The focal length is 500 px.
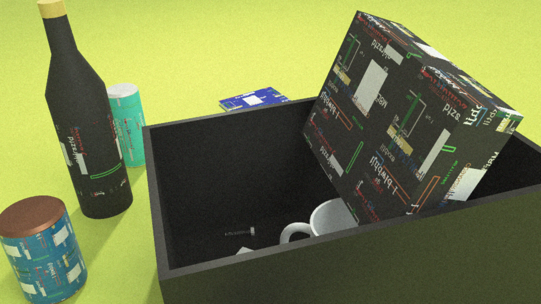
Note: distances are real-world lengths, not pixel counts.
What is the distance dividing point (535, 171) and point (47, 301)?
54.6 cm

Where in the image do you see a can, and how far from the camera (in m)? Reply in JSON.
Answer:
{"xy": [42, 249], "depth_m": 0.535}

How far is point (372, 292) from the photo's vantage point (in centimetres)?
43.4

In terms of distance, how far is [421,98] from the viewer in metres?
0.423

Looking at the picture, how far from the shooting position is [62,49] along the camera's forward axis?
0.607m

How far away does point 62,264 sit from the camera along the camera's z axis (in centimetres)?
55.8

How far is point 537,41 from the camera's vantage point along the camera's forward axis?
1229mm

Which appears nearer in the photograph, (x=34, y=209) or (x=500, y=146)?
(x=500, y=146)

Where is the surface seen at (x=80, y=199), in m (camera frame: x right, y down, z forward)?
(-0.270, 0.067, 0.704)

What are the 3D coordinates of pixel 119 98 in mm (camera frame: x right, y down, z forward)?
(-231, -82, 759)

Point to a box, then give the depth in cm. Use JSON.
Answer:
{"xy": [403, 124], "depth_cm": 43.9}

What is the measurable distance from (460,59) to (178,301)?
98.9 centimetres

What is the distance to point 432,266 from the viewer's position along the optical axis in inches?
17.28

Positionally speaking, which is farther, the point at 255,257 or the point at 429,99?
the point at 429,99

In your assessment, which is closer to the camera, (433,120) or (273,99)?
(433,120)

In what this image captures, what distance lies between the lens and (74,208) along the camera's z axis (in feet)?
2.425

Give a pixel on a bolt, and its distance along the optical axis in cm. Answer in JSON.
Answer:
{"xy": [242, 232], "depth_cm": 65.3}

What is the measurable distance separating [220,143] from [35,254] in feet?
0.786

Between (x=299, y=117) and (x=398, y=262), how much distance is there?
0.252 meters

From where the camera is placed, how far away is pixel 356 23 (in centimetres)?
52.9
